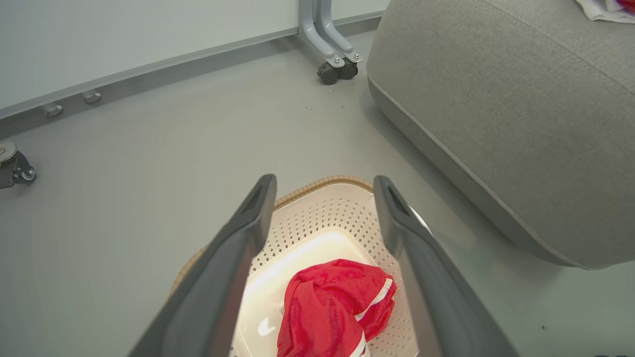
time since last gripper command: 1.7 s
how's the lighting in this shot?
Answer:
fairly bright and even
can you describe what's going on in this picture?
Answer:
two dark gripper fingers point down over a cream basket with perforated sides, which has a red and white piece of fabric in it. the basket is on a pale grey floor next to a grey upholstered piece of furniture with some cloth on top. behind it there's a white panel and some metal legs on casters.
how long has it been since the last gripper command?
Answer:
it's been 1.7 s since the last gripper command.
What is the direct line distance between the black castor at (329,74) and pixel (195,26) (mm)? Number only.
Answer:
351
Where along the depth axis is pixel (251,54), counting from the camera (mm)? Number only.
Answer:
745
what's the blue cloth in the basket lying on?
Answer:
the cloth is actually red with white parts, and it's lying on the bottom of the cream basket.
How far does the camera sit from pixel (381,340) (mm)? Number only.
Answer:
343
